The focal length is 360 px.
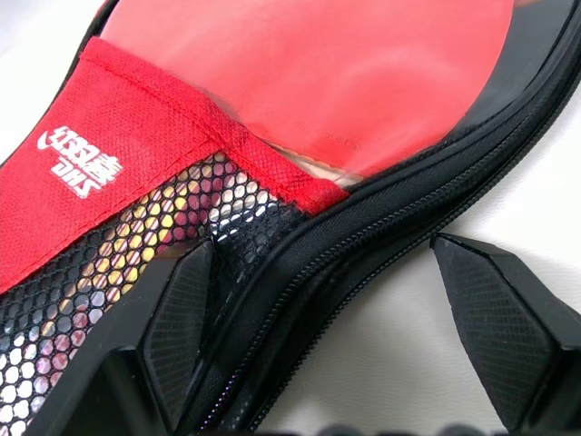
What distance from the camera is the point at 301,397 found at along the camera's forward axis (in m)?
0.10

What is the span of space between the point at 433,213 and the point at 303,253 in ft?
0.12

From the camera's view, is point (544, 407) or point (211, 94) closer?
point (544, 407)

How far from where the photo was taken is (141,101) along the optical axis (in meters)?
0.12

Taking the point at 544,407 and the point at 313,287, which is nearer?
the point at 544,407

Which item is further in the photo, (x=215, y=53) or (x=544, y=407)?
(x=215, y=53)

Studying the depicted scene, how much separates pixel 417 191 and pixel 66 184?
10.6 centimetres

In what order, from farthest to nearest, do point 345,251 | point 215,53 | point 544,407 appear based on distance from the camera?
point 215,53 > point 345,251 > point 544,407

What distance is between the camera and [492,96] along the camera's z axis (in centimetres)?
10.1

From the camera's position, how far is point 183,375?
0.07 metres

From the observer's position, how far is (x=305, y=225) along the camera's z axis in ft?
0.31

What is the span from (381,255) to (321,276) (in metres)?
0.02

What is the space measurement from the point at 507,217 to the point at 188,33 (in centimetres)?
12.8

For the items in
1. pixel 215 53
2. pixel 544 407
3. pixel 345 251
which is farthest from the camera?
pixel 215 53

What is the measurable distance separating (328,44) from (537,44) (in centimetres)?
6.4

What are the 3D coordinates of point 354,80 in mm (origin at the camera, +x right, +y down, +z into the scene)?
(22, -43, 112)

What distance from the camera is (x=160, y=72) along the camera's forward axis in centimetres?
12.1

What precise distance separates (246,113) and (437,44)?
0.06 metres

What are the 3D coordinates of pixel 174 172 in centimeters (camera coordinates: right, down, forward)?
(-3.4, -1.4, 10.9)

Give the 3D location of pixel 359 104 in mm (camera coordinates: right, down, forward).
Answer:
(23, -35, 109)

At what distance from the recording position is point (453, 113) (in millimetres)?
102

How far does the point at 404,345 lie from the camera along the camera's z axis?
0.10 metres

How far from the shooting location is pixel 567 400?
0.06 m
